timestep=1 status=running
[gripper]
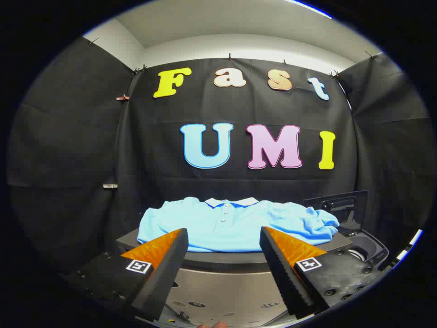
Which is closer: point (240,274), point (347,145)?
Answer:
Point (240,274).
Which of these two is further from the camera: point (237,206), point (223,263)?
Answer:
Point (237,206).
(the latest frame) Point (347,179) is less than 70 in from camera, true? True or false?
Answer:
True.
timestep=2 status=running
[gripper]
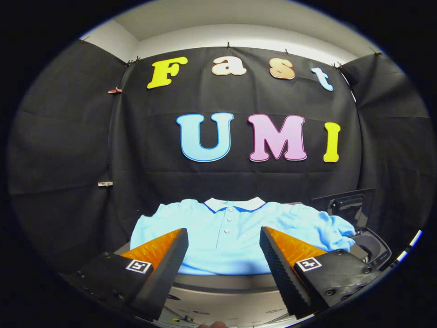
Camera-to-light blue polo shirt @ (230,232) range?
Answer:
8.9 in.
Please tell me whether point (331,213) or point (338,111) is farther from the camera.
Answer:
Point (338,111).
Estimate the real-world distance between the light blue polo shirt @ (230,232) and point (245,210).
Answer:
3.5 in.
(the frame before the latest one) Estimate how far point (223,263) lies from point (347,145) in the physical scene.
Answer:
51.7 in.
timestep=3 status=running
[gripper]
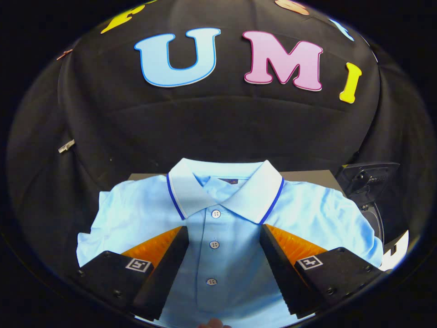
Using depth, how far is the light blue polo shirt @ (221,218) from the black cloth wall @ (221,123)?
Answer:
21.5 in.
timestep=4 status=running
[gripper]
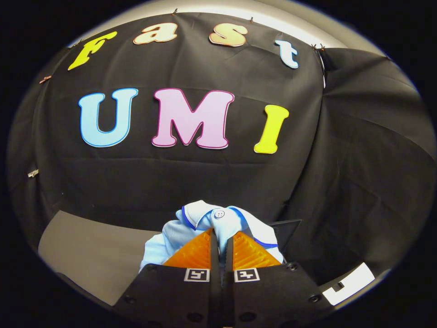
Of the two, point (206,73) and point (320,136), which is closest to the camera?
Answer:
Point (206,73).
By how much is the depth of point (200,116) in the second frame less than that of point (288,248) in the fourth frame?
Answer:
5.4 in.
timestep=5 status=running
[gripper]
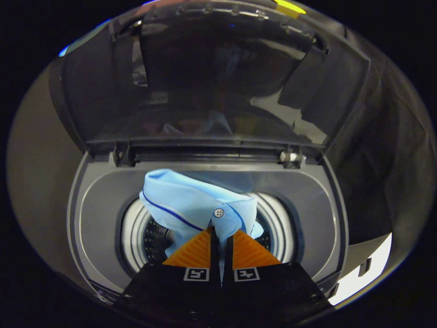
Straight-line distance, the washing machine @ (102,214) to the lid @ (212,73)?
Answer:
8.7 in.
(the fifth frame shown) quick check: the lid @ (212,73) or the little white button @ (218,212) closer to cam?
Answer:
The lid.
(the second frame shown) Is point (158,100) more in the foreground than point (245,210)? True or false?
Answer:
False.
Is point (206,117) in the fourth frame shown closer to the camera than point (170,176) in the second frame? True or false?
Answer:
True.
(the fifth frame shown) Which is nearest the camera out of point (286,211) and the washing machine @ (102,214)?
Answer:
The washing machine @ (102,214).
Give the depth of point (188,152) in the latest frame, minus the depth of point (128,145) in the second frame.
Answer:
-23.6 in.
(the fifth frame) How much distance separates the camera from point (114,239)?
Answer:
5.6 in.
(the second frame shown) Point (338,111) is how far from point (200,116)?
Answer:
40.2 in.
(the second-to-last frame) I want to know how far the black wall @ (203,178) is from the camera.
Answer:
31.4 in.
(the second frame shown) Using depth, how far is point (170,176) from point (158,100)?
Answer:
21.3 in.
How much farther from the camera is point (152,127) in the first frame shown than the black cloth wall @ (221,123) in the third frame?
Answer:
9.9 in.
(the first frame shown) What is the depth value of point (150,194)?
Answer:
34.7 in.
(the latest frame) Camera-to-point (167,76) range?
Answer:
4.1 in.
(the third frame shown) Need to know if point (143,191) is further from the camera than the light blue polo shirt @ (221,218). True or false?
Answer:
True.
